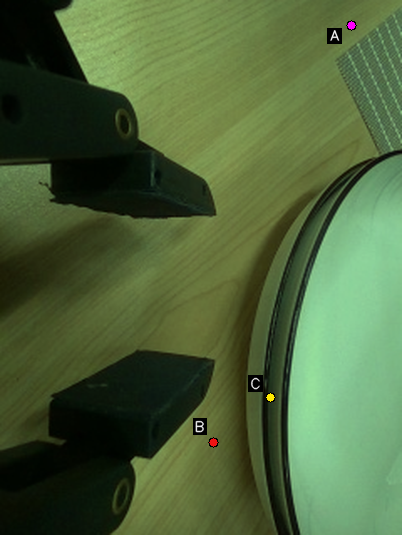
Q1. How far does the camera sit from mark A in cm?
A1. 18.8

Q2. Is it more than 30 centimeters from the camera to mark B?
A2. no

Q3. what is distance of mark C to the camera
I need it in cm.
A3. 10.0

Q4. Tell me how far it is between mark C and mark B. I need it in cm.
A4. 4.3

